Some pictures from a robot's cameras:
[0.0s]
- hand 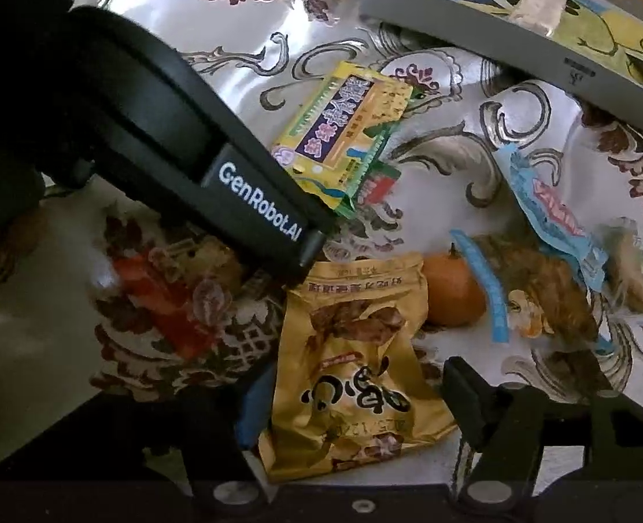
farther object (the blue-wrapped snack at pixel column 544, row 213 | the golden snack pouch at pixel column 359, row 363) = the blue-wrapped snack
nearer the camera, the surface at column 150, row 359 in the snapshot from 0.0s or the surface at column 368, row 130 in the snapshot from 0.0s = the surface at column 150, row 359 in the snapshot from 0.0s
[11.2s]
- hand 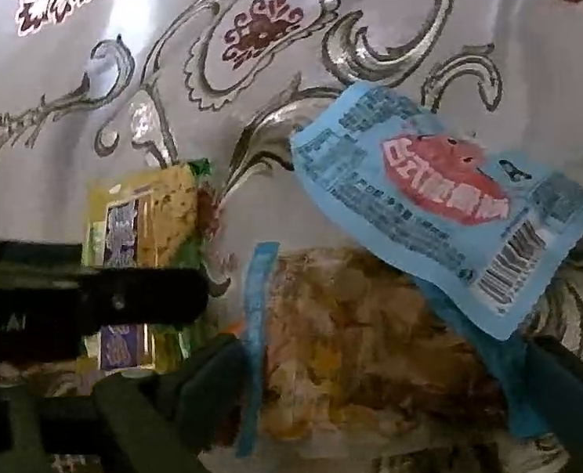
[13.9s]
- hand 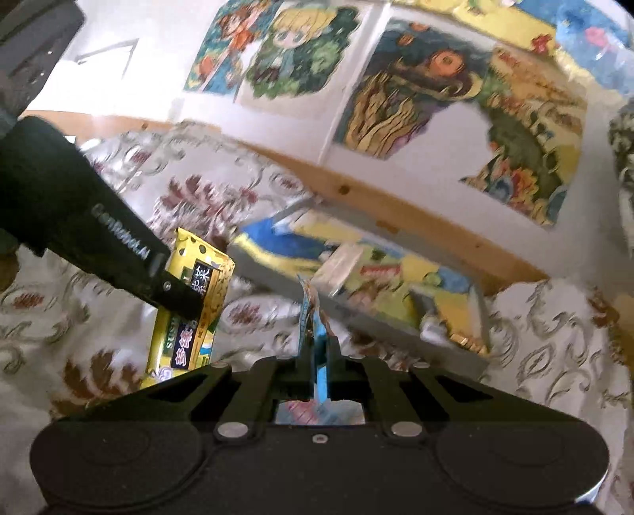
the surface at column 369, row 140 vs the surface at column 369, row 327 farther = the surface at column 369, row 140
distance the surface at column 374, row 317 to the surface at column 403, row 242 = 27 cm
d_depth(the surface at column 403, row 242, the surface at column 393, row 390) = 47 cm
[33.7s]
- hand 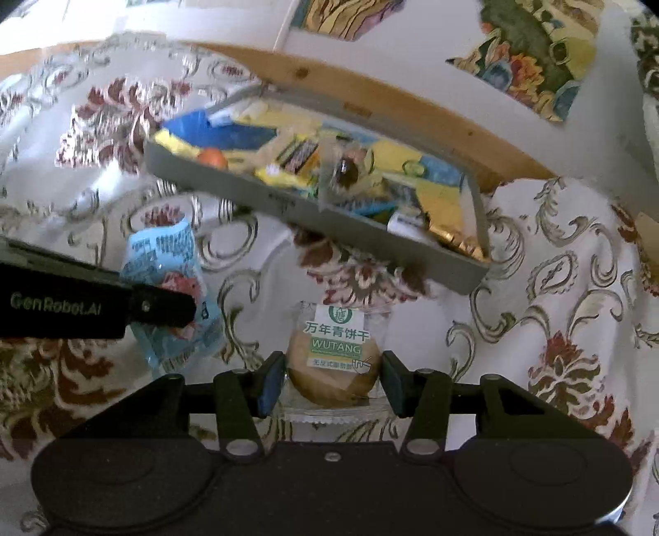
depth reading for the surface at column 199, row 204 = 26 cm
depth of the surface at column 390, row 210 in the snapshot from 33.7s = 25 cm
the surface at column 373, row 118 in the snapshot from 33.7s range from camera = 43 cm
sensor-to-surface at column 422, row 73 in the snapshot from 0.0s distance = 28 cm
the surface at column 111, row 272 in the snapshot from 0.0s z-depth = 17 cm
